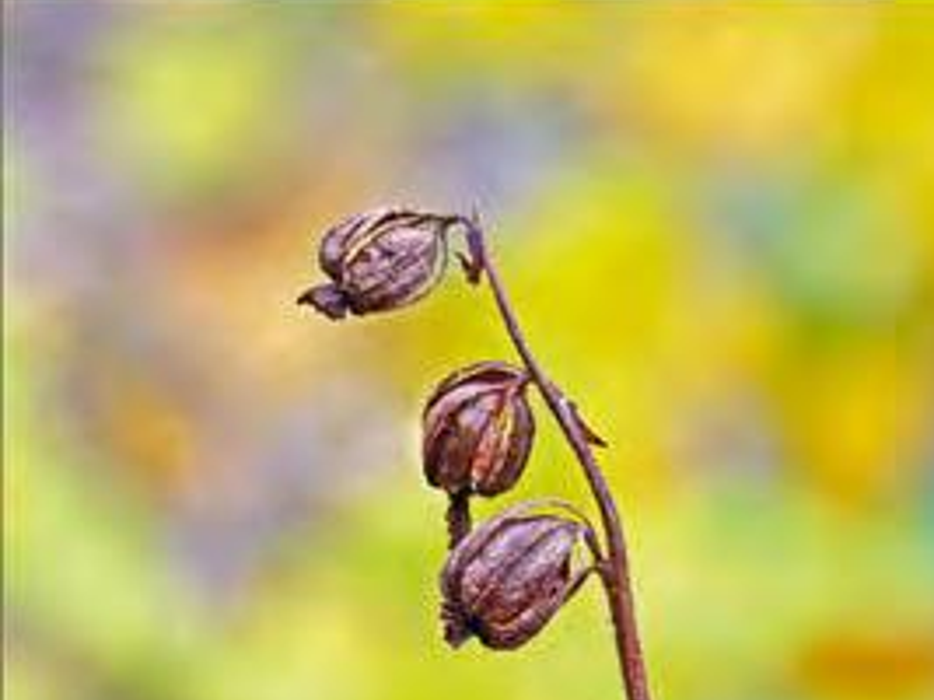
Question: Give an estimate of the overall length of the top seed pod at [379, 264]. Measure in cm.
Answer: 1.1 centimeters

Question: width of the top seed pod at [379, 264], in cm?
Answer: 0.6 centimeters

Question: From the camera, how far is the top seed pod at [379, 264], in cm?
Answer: 34.0 centimeters

